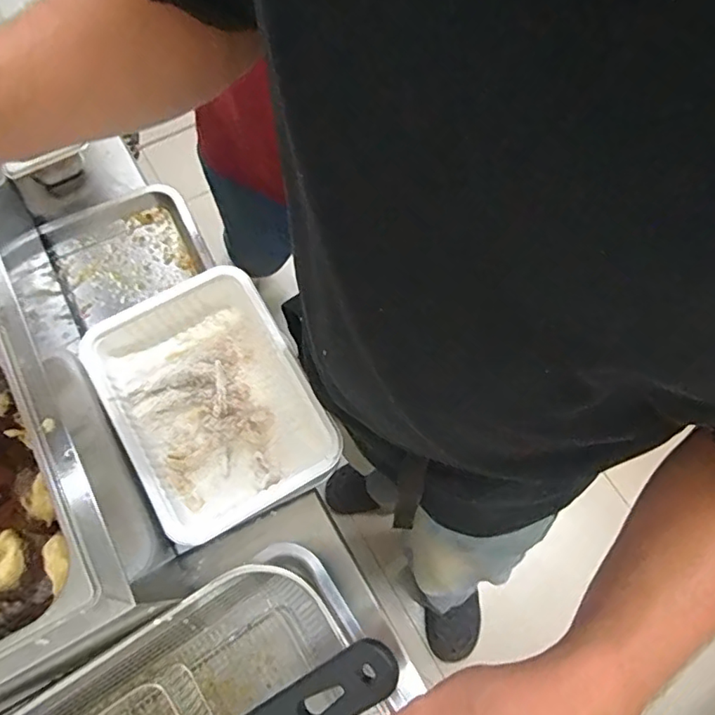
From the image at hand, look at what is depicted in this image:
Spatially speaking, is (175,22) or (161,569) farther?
(161,569)

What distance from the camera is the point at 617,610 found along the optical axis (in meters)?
0.293

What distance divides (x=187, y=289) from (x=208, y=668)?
0.388 m

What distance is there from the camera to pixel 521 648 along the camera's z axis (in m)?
1.139

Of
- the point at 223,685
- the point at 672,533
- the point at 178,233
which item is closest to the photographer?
the point at 672,533

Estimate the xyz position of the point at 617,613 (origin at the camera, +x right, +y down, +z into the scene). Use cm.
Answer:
(13.8, 13.5, 29.2)

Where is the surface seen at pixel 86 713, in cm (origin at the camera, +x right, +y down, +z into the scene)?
(-25.2, 33.3, 51.8)

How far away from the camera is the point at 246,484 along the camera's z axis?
1.960 ft

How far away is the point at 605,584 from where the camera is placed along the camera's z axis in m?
0.316

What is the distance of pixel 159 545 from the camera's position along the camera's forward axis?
559mm

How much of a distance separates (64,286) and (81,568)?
0.396 meters

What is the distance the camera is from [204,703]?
1.736 ft

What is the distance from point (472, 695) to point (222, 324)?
0.485 meters

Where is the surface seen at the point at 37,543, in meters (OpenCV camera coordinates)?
(-0.281, 0.164, 0.491)

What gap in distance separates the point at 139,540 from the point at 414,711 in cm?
36.3

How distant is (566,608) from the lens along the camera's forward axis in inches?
45.47

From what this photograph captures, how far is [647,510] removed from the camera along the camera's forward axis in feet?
1.126

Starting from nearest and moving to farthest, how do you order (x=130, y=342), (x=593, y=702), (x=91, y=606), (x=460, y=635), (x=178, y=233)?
(x=593, y=702)
(x=91, y=606)
(x=130, y=342)
(x=178, y=233)
(x=460, y=635)

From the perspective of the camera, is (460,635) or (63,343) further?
(460,635)

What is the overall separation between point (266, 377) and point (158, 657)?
0.987ft

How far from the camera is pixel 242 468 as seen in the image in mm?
605

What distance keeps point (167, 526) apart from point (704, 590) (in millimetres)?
457

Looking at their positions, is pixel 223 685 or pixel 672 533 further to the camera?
pixel 223 685
